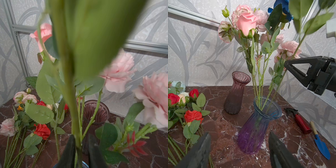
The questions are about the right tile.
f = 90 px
With the gripper as reference, the loose flowers near (193, 115) sits to the left.
Counting only the direction the gripper points, the loose flowers near (193, 115) is ahead of the jaw tips by 9.3 inches.
